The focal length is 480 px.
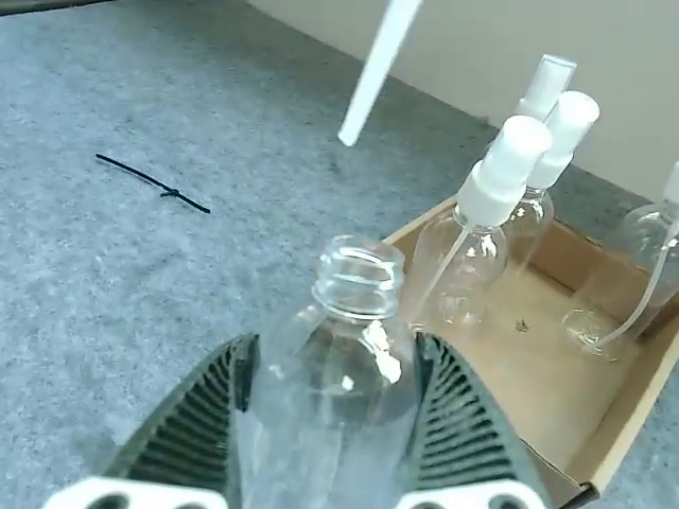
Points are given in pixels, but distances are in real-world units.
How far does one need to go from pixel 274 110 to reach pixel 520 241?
0.953ft

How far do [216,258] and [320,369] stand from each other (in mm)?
210

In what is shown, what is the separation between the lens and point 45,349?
244mm

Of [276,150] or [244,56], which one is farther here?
[244,56]

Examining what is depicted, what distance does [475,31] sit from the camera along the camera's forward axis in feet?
1.521

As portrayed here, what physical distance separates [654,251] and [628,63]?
0.742 feet

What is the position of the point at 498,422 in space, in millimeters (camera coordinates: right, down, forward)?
(28, 32, 91)

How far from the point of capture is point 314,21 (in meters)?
0.587

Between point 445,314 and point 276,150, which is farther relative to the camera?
point 276,150

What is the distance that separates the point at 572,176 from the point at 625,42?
11.4cm

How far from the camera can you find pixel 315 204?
1.173 feet

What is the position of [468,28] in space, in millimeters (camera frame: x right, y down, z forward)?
(113, -221, 467)

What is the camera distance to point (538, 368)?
0.276 meters

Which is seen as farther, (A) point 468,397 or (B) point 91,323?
(B) point 91,323

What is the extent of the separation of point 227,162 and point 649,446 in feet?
1.099

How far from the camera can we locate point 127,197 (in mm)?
335

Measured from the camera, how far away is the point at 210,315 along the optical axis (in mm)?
272

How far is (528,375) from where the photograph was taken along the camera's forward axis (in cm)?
27.1

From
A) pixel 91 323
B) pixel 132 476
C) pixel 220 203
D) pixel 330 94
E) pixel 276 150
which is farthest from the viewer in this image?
pixel 330 94

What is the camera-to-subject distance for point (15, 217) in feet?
1.005

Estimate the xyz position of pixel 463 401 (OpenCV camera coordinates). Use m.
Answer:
(0.023, 0.030, 0.098)

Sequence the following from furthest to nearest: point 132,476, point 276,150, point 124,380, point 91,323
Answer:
point 276,150, point 91,323, point 124,380, point 132,476

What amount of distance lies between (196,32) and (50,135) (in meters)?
0.252
